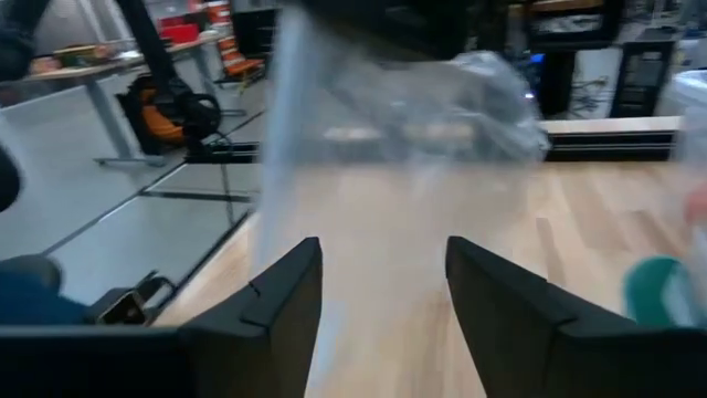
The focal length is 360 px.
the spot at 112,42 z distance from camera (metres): 2.66
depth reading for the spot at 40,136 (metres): 3.57
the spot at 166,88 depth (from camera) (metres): 0.73
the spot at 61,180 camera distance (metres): 2.86
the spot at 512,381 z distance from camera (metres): 0.07
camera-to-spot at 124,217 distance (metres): 2.21
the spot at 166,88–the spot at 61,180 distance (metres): 2.90
